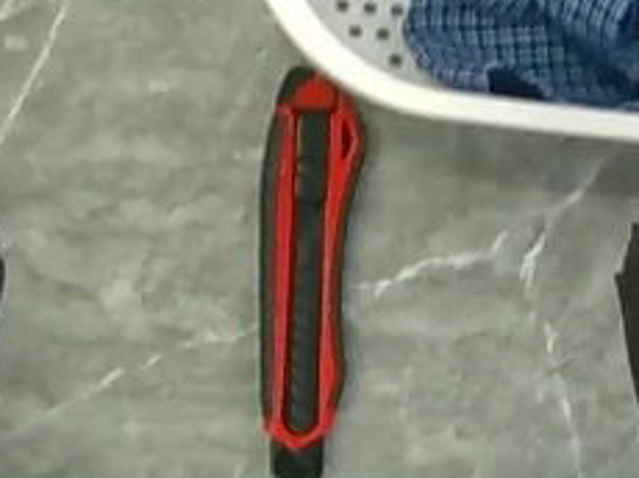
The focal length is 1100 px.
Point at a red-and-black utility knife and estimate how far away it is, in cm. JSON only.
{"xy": [301, 276], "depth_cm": 42.1}
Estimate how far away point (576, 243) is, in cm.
46.3
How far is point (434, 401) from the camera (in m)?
0.438
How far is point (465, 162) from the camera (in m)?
0.461
